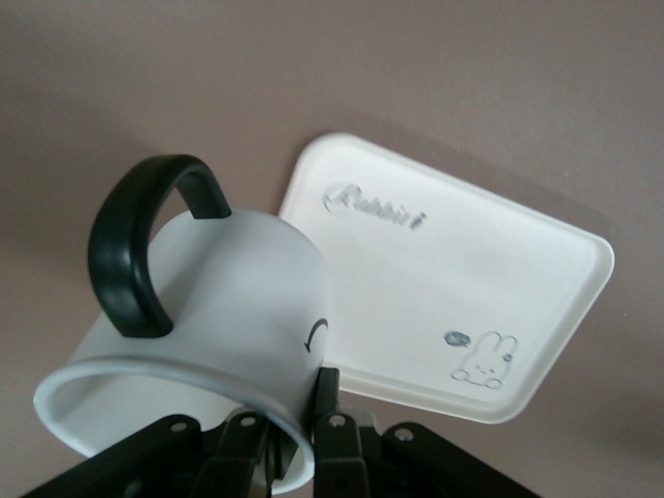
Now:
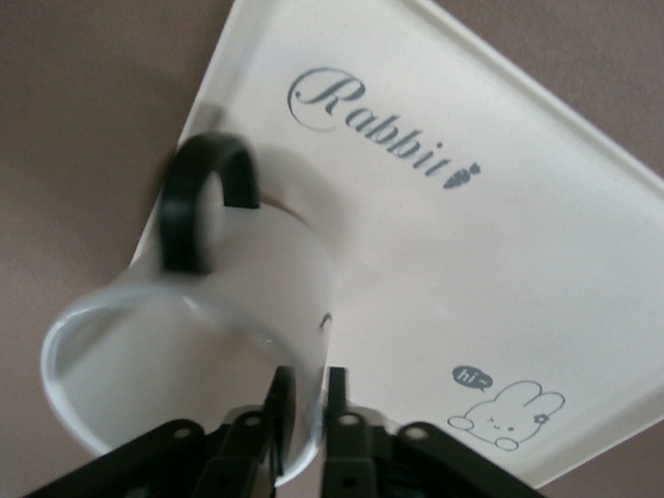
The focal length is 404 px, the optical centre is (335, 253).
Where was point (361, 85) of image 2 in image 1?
[357, 187]
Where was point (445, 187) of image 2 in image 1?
[410, 228]
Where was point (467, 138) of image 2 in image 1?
[415, 200]
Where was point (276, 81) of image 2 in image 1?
[316, 194]
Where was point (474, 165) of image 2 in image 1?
[422, 214]
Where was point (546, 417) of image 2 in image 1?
[510, 356]
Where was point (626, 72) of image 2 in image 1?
[478, 156]
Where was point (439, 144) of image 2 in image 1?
[402, 206]
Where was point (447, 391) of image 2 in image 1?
[444, 352]
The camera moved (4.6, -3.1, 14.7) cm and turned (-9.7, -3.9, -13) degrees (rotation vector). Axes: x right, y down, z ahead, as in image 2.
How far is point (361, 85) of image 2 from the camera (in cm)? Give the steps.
In image 1: (357, 187)
Lens distortion: small
With the camera's turn undone = (357, 187) rotated by (9.7, 3.9, 13) degrees = (409, 124)
Disparity in x = 409 - 361 = 48 px
Pixels from centre = 409 - 335 = 74 px
Depth = (focal length * move right - pixels from centre * move ahead) / disparity = (404 * 4.6 - 74 * 14.7) / 48 = (1858.4 - 1087.8) / 48 = 770.6 / 48 = 16.1 cm
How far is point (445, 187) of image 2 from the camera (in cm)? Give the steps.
In image 1: (410, 228)
Lens distortion: small
With the camera's turn undone = (410, 228) rotated by (9.7, 3.9, 13) degrees = (452, 179)
Disparity in y = 179 - 187 = -8 px, too small to triangulate
Depth ≈ 18.0 cm
